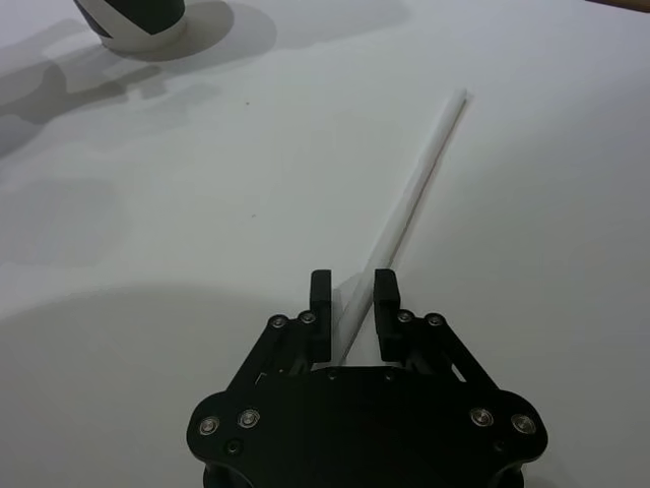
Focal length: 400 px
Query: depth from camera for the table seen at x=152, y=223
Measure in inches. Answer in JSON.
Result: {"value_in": 8.1}
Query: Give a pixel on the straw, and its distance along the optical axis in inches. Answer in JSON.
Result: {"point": [418, 183], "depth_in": 8.8}
